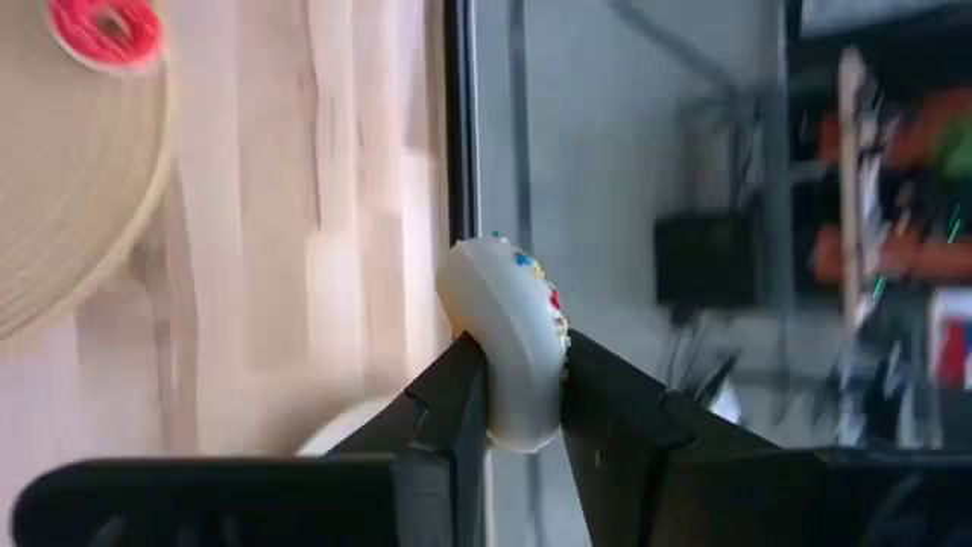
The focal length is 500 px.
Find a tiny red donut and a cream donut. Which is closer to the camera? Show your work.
Tiny red donut: at (107, 29), depth ~ 25.9 cm
Cream donut: at (497, 294), depth ~ 9.4 cm
Depths: 9.4 < 25.9
Closer: cream donut
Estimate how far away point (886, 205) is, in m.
2.664
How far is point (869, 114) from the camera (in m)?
2.666
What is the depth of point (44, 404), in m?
0.252
